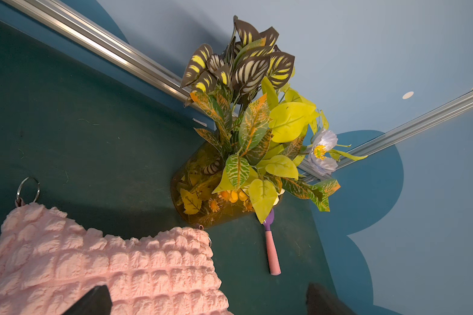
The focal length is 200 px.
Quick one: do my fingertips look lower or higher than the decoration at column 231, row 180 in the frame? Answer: Lower
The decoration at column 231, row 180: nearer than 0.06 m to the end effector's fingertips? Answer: No
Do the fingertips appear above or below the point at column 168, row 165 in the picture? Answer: Below
